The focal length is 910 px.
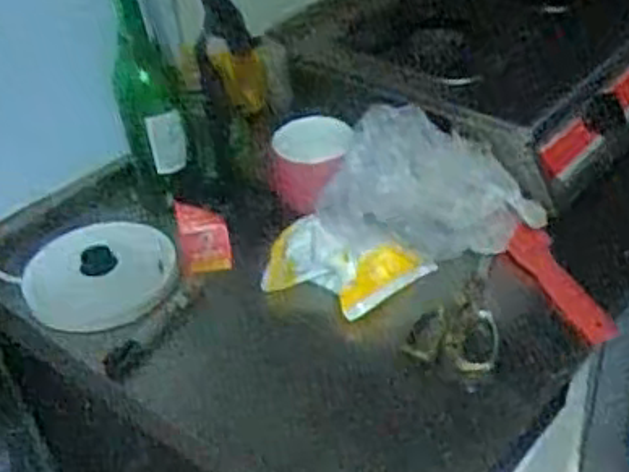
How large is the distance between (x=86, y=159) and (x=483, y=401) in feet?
1.805

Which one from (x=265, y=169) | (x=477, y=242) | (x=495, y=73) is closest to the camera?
(x=477, y=242)

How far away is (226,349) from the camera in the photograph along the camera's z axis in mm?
913

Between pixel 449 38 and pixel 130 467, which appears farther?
pixel 449 38

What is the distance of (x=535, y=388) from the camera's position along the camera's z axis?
880 mm

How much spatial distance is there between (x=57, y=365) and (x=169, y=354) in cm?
11.1

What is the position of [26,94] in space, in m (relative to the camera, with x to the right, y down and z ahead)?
(-0.344, -0.169, 1.107)

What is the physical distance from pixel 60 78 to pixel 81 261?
0.806 ft

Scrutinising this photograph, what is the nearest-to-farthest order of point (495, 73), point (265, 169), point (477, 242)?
point (477, 242), point (265, 169), point (495, 73)

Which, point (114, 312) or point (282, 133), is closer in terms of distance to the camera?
point (114, 312)

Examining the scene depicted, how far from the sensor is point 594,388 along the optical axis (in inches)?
35.90

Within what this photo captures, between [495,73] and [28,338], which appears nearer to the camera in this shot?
[28,338]

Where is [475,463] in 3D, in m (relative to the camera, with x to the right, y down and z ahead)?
(0.160, 0.226, 0.896)

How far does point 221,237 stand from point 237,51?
0.197 meters

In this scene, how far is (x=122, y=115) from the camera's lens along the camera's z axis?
1.024 metres

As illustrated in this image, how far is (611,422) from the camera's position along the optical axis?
947 millimetres

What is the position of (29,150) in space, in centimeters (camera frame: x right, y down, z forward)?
(-34.7, -10.5, 112.9)

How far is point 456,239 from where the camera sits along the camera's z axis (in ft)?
2.955

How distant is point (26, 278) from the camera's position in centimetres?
95.9

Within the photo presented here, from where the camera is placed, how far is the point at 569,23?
1031 mm

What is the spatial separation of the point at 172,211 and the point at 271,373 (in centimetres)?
22.5

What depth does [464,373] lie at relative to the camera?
87.6 centimetres

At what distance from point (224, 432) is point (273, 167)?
0.291 meters
